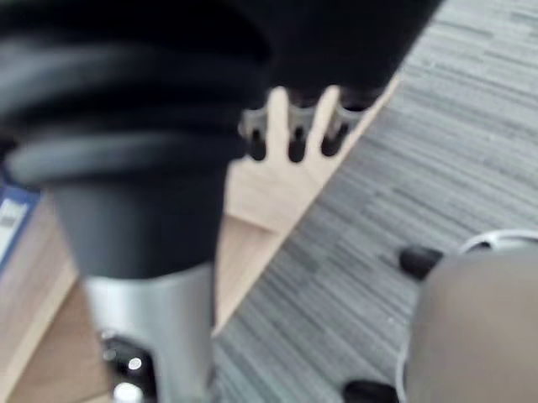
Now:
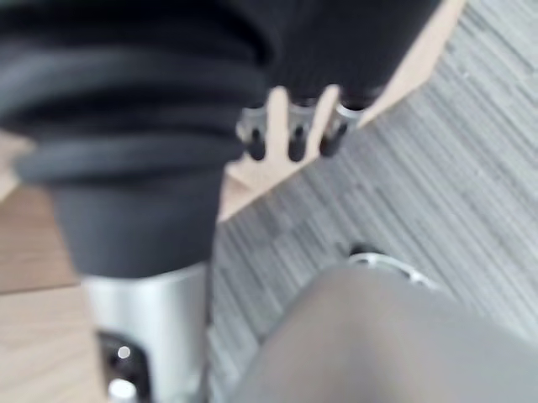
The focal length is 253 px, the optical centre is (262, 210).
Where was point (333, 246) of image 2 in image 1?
[376, 260]
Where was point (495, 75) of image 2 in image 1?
[459, 53]
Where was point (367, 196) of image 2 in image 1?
[389, 199]
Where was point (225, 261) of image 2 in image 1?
[274, 312]
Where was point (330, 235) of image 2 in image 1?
[369, 250]
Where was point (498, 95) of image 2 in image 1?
[470, 67]
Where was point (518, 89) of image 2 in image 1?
[487, 54]
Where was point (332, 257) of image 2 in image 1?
[380, 271]
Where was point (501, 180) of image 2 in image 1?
[516, 136]
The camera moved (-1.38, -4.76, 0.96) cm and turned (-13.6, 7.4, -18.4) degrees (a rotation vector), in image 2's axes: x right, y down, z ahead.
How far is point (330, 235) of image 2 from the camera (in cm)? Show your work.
In image 1: (369, 250)
Lens distortion: small
Corrected for the turn = (369, 250) rotated by (13.6, -7.4, 18.4) degrees = (323, 215)
Disparity in y = 215 − 235 = -20 px
Pixels from centre = 215 − 210 = 5 px
Depth = (focal length × move down − pixels from centre × move ahead) / disparity = (253 × (-4.76) − 5 × 0.96) / (-20) = (-1204.28 − 4.8) / (-20) = -1209.08 / (-20) = 60.5 cm
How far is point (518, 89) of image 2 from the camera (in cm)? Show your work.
In image 1: (487, 54)
Lens distortion: too large to triangulate
Depth ≈ 52.1 cm
